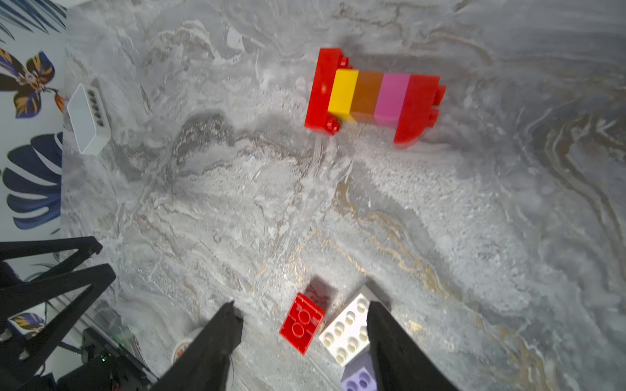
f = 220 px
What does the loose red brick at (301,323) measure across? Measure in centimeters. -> 3.2 centimeters
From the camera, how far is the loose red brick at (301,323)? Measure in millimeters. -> 218 millimeters
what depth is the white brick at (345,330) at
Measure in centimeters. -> 20.1 centimeters
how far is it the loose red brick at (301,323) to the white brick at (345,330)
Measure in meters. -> 0.044 meters
